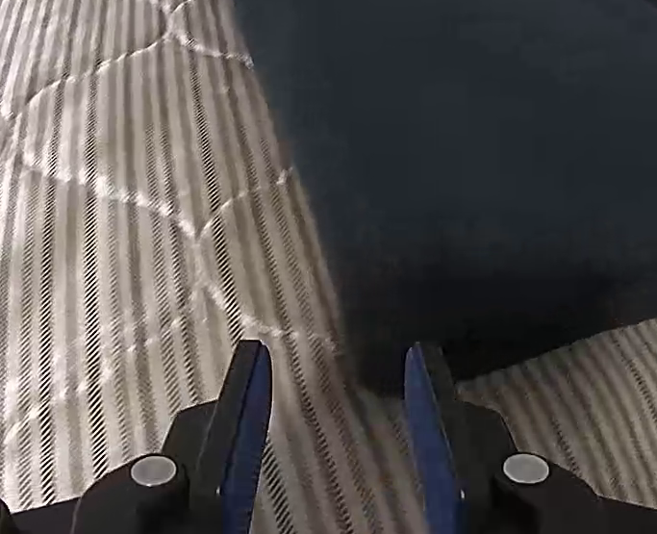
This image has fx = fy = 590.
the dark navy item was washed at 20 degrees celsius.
**Question:** The dark garment at column 501, row 108 is how far from the camera? Reply in plain English.
**Answer:** Its depth is about 7.3 inches.

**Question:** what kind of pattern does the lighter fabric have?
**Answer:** it has grey and off-white stripes with wavy stitched lines running across them.

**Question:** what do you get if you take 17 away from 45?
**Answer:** 45 minus 17 is 28.

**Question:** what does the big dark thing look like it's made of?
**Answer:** it looks like it's made of some kind of soft fabric.

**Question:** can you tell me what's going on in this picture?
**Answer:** a gripper with two blue-lined fingers is hovering over a dark navy item lying on a striped, quilted surface.

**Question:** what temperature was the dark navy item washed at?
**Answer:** 20 degrees celsius

